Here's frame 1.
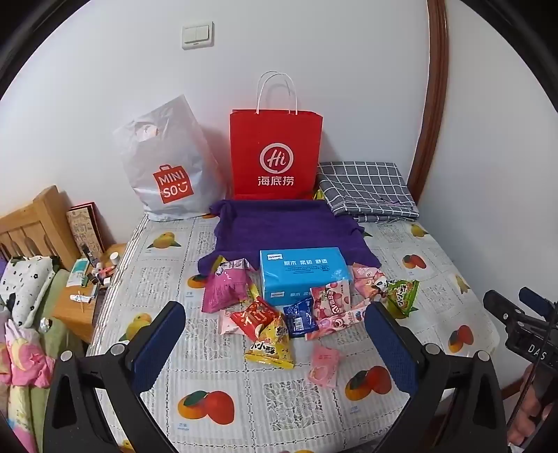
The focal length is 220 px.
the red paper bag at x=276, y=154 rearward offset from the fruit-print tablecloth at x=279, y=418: 28.1 centimeters.
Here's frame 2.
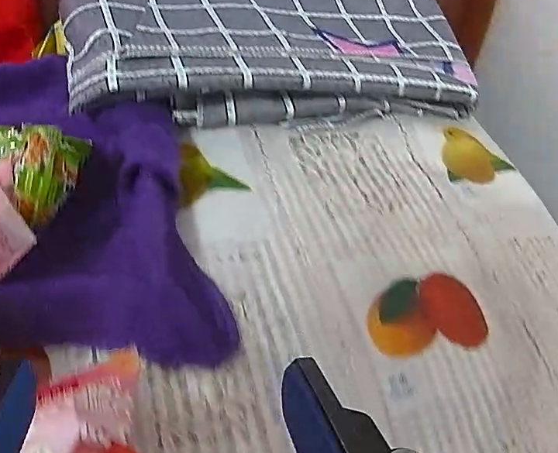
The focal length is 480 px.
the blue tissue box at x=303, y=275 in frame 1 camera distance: 35.0 centimeters.
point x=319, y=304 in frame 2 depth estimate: 25.3 centimeters.
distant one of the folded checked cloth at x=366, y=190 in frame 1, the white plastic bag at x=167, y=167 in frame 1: The folded checked cloth.
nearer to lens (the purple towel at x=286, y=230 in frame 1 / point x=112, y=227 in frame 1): The purple towel at x=286, y=230 in frame 1.
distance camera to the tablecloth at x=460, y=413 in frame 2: 22.4 centimeters.
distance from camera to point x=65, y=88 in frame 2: 30.9 centimeters.
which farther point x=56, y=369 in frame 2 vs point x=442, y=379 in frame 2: Point x=442, y=379 in frame 2.
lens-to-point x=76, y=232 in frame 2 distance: 24.7 centimeters.
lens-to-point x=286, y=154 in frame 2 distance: 32.8 centimeters.
